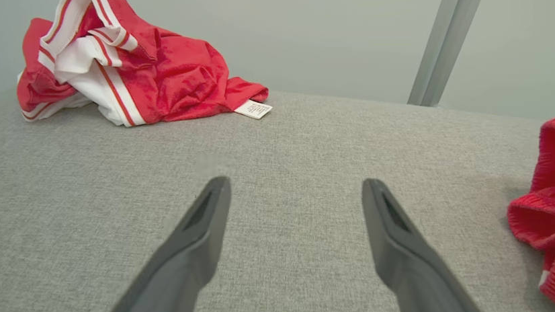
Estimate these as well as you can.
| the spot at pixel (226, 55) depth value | 0.679 m |
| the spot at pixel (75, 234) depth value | 0.200 m |
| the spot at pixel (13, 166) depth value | 0.250 m |
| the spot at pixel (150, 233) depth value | 0.202 m |
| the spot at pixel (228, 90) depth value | 0.360 m |
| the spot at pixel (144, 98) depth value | 0.303 m |
